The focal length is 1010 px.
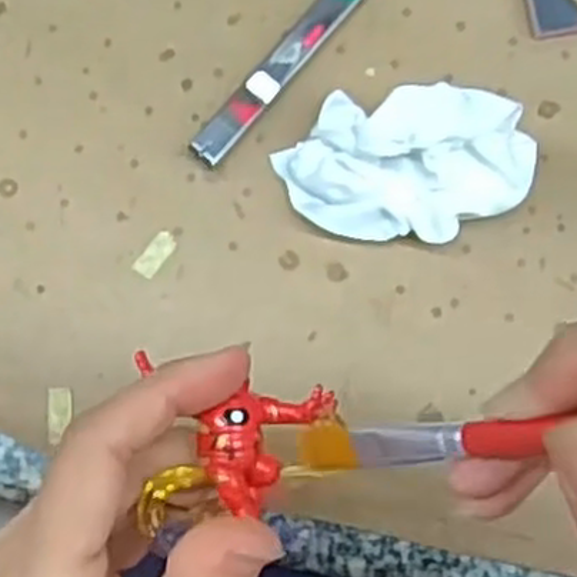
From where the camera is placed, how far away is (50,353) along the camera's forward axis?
13.43 inches

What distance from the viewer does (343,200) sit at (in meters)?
0.346

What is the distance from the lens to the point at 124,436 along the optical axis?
0.740 ft

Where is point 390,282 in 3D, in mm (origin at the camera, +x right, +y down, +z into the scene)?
(36, -2, 358)

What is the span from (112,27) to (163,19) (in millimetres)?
19

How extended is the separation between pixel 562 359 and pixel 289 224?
0.177 metres

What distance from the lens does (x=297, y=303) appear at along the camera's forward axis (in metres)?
0.353

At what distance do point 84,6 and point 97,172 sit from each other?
0.060 meters

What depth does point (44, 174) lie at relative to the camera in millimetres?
350

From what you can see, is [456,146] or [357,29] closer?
[456,146]

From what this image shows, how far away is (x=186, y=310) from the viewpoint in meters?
0.348

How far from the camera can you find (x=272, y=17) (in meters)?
0.372

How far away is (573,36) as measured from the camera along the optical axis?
0.385 m

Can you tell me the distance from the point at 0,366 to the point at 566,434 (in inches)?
8.46

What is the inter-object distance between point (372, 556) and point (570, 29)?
204 millimetres

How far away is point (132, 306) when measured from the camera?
34.6 cm

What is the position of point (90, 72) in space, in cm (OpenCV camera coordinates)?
(-7.0, -7.6, 36.0)

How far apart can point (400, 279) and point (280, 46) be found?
0.306 feet

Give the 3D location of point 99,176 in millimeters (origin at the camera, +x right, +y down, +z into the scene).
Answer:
(-66, -39, 353)
